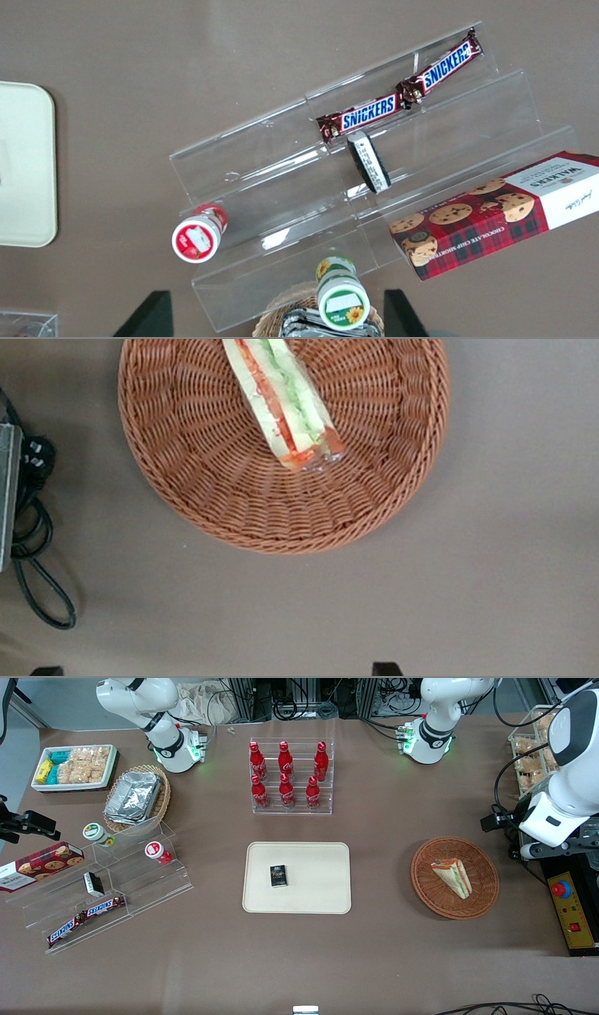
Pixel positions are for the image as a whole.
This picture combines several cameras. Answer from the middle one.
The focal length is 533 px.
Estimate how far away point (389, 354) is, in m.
0.487
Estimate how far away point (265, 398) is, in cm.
42.3
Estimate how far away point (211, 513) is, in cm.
51.5
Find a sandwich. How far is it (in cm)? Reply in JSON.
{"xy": [284, 392], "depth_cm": 42.0}
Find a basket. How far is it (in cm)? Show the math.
Pixel: (406, 427)
Edge pixels: (119, 387), (448, 387)
Size in the image = 448 − 119 = 329 px
Real size ≈ 28.9 cm
Distance = focal length × real size ÷ size in the image = 533 × 28.9 ÷ 329 = 46.8 cm
